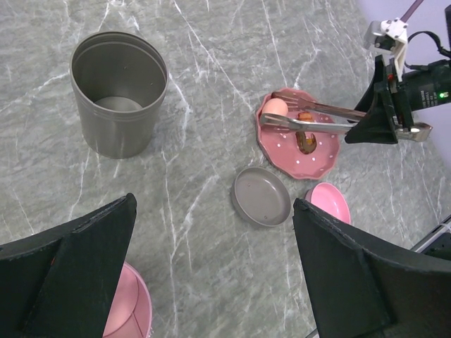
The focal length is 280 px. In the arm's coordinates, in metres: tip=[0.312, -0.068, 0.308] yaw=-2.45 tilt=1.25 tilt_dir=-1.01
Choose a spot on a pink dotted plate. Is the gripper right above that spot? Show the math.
Pink dotted plate: at (280, 151)
Spot straight below the gripper: (150, 244)
Gap right in the image ≈ 0.227 m
Gap up in the image ≈ 0.185 m
Image right, in the arm's axes = (cos(yaw), sin(yaw)) = (cos(-2.45), sin(-2.45)) = (-0.770, -0.638)
Image up, in the arm's axes = (-sin(yaw), cos(yaw)) = (0.638, -0.770)
Move = gap right · image right + gap up · image up = 0.227 · (-0.770, -0.638) + 0.185 · (0.638, -0.770) = (-0.057, -0.287) m
New position = tip + move = (0.312, -0.068) + (-0.057, -0.287) = (0.255, -0.355) m
Length of the move = √((-0.057)² + (-0.287)²) = 0.293 m
Lined up (within 0.02 m)? 0.293 ≥ 0.02, so no
